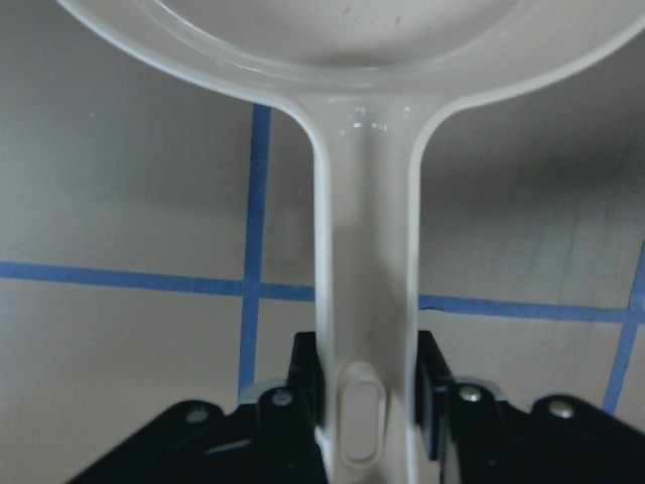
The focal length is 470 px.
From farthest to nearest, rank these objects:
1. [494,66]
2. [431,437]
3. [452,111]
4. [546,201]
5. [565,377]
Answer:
[565,377]
[546,201]
[494,66]
[452,111]
[431,437]

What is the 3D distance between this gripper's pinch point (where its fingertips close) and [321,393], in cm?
2.0

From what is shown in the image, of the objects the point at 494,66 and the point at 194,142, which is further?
the point at 194,142

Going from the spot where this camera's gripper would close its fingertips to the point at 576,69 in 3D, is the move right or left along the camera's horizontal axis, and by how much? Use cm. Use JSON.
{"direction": "right", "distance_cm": 6.5}

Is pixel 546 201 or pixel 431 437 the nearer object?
pixel 431 437

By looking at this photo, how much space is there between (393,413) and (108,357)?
208 mm

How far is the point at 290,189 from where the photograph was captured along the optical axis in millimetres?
267

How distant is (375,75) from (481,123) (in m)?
0.10

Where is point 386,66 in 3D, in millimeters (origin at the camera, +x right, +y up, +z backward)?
(23, 72, -194)

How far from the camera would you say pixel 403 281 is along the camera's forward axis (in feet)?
0.49

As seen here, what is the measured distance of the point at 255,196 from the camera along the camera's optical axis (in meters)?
0.27

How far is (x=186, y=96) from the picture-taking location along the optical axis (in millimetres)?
252

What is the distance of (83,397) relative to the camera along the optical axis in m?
0.29

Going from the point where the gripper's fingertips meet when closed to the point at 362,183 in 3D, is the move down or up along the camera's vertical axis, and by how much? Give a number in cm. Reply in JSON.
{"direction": "up", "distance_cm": 5.7}

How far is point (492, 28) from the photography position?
19.1 cm

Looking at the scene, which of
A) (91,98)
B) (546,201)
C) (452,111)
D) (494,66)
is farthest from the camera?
(546,201)

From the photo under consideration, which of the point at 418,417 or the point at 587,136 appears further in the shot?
the point at 587,136

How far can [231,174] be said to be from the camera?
0.26 metres

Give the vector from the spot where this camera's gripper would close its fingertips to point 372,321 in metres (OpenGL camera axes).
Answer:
(0.002, 0.012, 0.004)

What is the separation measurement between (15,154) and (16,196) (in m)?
0.02

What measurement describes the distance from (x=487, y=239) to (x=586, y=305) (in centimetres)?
7.8

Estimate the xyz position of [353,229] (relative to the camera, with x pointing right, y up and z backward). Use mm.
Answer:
(7, 4, -153)

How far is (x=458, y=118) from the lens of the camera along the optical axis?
261 mm

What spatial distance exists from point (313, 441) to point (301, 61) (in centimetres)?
15.0

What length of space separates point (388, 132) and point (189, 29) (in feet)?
0.30

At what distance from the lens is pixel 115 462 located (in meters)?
0.09

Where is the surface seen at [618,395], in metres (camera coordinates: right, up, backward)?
(0.189, -0.102, -0.309)
